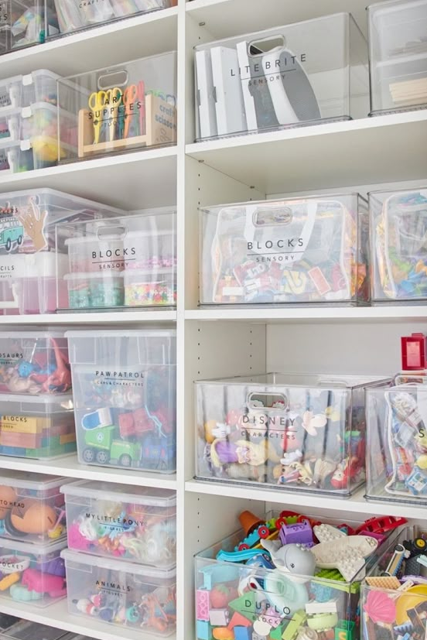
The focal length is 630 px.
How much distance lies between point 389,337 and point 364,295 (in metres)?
0.33

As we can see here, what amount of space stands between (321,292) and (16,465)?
2.91 ft

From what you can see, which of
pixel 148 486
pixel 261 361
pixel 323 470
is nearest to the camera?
pixel 323 470

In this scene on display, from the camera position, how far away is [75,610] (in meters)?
1.50

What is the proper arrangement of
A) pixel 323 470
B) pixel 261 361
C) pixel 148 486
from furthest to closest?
pixel 261 361 > pixel 148 486 > pixel 323 470

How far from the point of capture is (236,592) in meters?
1.29

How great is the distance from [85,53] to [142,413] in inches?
35.4

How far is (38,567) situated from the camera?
1573 millimetres

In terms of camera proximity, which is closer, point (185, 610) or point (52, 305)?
point (185, 610)

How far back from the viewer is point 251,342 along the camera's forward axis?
65.0 inches

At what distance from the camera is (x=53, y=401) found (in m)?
1.59

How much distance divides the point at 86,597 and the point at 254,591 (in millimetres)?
474

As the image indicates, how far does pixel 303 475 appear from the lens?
1227mm

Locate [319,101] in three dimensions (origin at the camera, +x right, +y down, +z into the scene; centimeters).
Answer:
(21, -43, 126)

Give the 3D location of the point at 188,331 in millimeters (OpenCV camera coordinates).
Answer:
(-54, 26, 1354)

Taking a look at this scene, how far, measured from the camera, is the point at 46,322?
1561 mm

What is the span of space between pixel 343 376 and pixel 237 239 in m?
0.48

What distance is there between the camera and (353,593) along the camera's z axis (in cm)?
117

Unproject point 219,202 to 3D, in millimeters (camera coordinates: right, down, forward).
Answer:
(14, -275, 1487)

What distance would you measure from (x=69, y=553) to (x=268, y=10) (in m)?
1.33

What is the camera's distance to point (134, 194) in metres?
1.76

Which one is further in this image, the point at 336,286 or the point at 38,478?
the point at 38,478
